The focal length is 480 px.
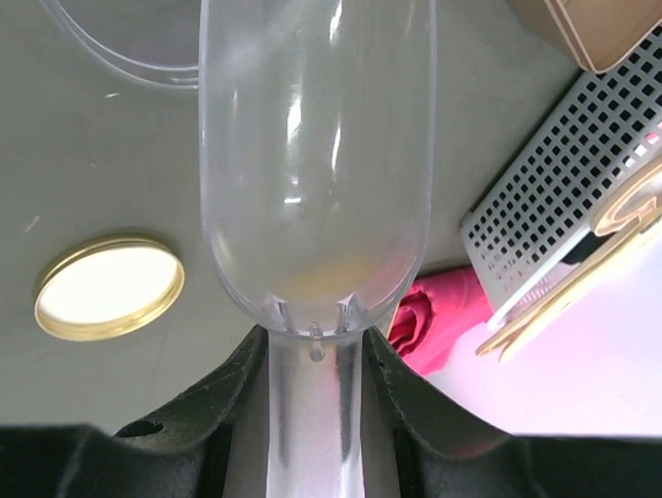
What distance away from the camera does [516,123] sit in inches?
16.14

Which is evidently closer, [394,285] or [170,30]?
[394,285]

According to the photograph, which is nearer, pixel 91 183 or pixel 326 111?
pixel 326 111

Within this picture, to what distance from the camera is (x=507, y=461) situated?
3.4 centimetres

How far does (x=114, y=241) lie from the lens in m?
0.266

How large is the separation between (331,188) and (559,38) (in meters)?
0.201

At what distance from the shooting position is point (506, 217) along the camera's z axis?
0.445 metres

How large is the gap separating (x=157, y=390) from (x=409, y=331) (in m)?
0.279

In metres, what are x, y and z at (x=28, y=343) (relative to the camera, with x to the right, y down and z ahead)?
(-0.187, 0.058, 0.293)

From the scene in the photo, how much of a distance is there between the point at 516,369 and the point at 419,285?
29.6cm

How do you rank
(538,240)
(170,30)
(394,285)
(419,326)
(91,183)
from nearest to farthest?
(394,285) → (170,30) → (91,183) → (538,240) → (419,326)

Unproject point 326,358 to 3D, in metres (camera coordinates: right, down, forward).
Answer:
(-0.001, 0.029, 0.126)

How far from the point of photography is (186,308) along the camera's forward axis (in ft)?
1.164

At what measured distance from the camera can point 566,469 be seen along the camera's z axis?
0.032 metres

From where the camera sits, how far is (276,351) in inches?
4.99

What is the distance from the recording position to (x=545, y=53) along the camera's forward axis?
1.170 ft

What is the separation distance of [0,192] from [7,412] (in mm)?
204

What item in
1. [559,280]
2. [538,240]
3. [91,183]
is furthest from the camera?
[559,280]

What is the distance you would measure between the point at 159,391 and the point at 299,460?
13.72 inches

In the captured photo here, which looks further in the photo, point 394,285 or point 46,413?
point 46,413

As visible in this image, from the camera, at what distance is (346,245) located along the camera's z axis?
0.468 ft

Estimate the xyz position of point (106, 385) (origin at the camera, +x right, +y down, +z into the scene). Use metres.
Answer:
(-0.178, 0.108, 0.375)

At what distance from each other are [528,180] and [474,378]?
0.451 metres
